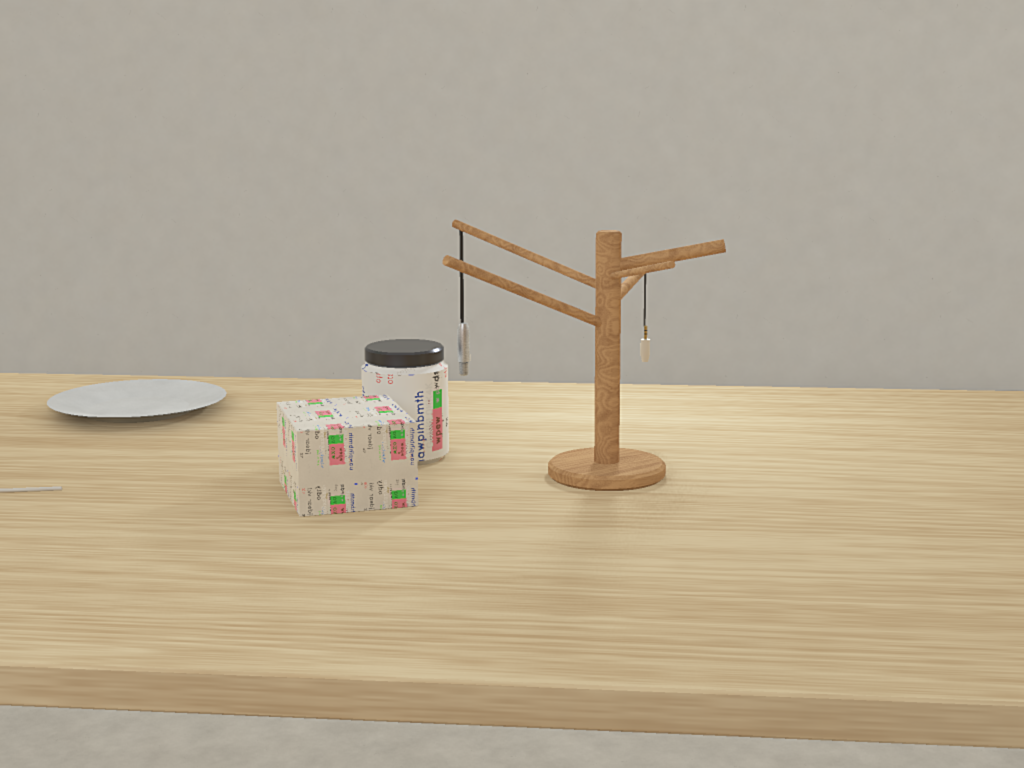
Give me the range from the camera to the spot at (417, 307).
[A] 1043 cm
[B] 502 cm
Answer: B
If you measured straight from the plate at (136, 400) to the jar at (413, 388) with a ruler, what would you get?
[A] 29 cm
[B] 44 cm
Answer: B
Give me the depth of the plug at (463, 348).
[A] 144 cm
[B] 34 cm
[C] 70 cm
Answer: A
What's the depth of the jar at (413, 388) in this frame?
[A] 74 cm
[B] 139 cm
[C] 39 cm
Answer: B
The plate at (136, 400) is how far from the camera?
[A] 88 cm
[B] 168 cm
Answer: B
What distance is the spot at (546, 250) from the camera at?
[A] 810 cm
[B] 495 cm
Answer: B
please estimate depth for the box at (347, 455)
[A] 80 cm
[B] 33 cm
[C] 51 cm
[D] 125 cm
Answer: D
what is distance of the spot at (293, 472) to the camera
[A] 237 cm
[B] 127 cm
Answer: B
